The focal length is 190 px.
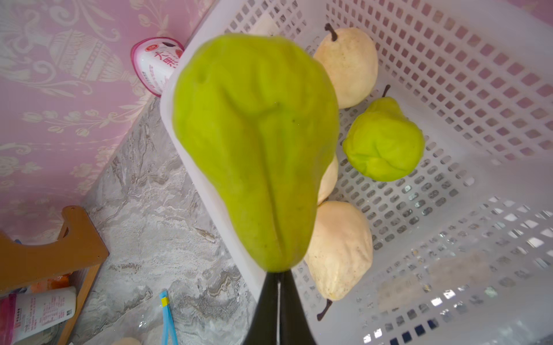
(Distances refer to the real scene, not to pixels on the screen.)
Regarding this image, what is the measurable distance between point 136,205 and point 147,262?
0.12 m

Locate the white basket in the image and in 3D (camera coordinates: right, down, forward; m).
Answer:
(479, 59), at (0.152, -0.077, 0.145)

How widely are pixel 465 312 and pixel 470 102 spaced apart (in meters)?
0.16

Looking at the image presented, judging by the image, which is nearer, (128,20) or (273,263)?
(273,263)

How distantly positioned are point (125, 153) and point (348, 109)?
499 mm

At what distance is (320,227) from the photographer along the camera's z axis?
0.621ft

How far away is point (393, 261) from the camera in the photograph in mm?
210

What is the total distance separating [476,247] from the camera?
15.6 cm

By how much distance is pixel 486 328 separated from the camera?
11.6 centimetres

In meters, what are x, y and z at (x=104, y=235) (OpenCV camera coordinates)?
(-0.422, 0.153, 0.474)

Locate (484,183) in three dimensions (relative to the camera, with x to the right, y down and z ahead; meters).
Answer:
(0.204, 0.013, 0.190)

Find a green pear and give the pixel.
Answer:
(257, 143)

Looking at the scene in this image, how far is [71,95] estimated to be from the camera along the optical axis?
1.201 feet

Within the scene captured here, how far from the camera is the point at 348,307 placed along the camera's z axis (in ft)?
0.65

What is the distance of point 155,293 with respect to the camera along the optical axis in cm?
38.6

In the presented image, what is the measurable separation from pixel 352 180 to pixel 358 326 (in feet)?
0.46

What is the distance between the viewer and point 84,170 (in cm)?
49.8

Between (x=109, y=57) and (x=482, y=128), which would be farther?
(x=109, y=57)
